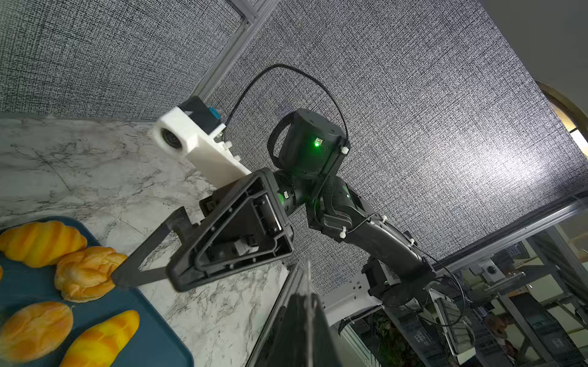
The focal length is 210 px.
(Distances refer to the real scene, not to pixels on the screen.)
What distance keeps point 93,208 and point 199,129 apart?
448 millimetres

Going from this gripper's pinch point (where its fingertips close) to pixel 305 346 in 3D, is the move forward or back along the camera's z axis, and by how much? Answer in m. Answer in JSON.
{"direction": "back", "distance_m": 0.030}

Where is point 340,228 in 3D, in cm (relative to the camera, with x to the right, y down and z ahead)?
(5.1, 4.9, 26.2)

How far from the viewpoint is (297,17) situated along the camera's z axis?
0.641 meters

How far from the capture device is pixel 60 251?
1.083ft

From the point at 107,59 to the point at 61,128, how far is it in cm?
18.0

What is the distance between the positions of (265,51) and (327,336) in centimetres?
78.7

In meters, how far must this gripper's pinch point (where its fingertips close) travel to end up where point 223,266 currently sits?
0.064

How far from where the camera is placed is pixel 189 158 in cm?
17.1

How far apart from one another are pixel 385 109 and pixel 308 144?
1.796 feet

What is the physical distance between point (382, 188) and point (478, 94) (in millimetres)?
363

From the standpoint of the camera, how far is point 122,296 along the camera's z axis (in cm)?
38.0

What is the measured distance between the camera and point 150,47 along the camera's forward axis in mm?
531

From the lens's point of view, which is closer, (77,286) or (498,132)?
(77,286)

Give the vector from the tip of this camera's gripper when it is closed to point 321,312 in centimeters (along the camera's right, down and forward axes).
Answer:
(0.8, -0.5, -1.5)

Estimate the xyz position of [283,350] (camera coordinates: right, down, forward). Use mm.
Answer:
(-5, 47, 63)

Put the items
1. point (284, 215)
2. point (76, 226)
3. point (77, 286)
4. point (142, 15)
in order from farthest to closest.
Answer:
point (142, 15), point (76, 226), point (77, 286), point (284, 215)

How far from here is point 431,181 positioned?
26.58 inches

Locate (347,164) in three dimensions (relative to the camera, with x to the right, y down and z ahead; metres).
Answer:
(0.167, -0.077, 0.721)

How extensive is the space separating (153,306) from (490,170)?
3.122 ft

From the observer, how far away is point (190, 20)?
0.546 meters

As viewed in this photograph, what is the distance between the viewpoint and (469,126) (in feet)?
2.016

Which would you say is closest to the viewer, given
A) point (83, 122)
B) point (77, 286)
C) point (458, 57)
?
point (77, 286)

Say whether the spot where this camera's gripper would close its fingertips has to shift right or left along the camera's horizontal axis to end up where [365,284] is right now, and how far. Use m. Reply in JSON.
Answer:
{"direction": "right", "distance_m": 0.138}

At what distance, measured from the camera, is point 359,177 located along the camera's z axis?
723mm

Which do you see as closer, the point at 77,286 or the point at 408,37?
the point at 77,286

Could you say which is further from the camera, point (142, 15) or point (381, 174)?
point (381, 174)
